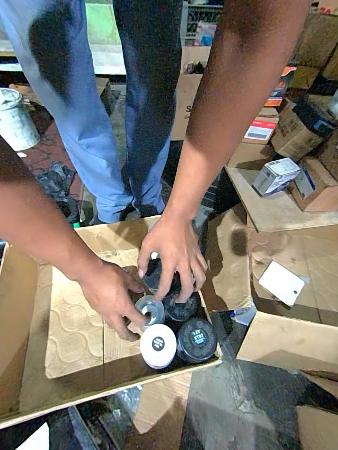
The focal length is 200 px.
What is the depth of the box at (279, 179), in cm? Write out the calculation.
Edges: (291, 159), (257, 193)
True size ≈ 13.0 cm
Apparent size = √((291 - 257)² + (193 - 159)²) = 48 px
Distance = focal length × true size / apparent size = 200 × 13.0 / 48 = 54.2 cm
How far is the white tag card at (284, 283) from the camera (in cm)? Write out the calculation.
Edges: (263, 272), (299, 295)
True size ≈ 12.8 cm
Apparent size = √((299 - 263)² + (295 - 272)²) = 43 px
Distance = focal length × true size / apparent size = 200 × 12.8 / 43 = 59.5 cm
